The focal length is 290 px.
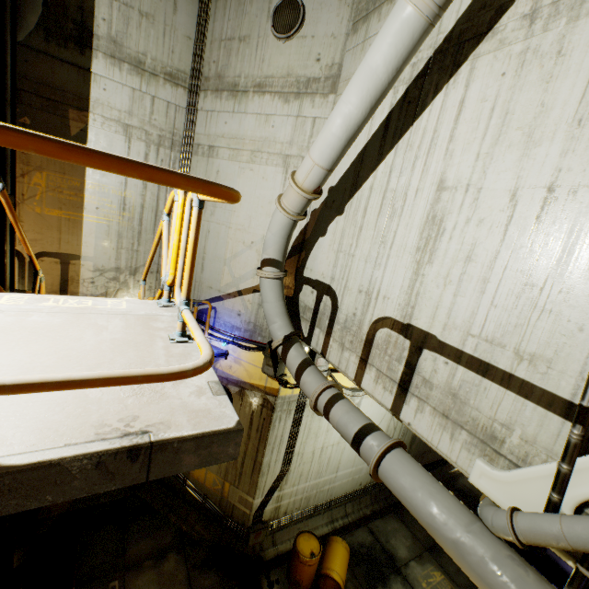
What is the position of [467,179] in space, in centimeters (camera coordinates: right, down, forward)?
(219, -145, 373)

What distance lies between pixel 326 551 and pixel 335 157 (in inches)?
417

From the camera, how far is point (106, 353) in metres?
2.21

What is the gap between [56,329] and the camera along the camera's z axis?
2.40m

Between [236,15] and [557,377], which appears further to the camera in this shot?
[236,15]

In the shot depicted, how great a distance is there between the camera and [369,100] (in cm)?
378

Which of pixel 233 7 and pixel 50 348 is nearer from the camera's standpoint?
pixel 50 348

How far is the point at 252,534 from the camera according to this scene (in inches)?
331

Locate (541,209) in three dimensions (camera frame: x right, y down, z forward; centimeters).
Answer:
(256, -88, 306)

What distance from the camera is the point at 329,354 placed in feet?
19.0

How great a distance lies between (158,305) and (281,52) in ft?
21.2

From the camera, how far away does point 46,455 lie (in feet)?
4.31

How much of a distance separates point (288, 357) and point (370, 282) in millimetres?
2154

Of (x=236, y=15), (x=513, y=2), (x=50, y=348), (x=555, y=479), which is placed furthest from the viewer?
(x=236, y=15)

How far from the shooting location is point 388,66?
3496 millimetres

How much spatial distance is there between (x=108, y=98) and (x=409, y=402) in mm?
9009

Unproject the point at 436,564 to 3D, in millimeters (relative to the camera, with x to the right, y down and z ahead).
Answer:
(4696, 8921, 9727)

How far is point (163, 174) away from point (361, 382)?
181 inches

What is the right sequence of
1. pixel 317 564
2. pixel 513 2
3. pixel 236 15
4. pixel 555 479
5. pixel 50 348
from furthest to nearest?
pixel 317 564, pixel 236 15, pixel 513 2, pixel 555 479, pixel 50 348

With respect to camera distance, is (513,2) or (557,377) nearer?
(557,377)

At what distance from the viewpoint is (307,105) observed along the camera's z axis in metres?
6.45

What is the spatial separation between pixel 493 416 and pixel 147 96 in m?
9.43

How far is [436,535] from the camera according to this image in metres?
3.17
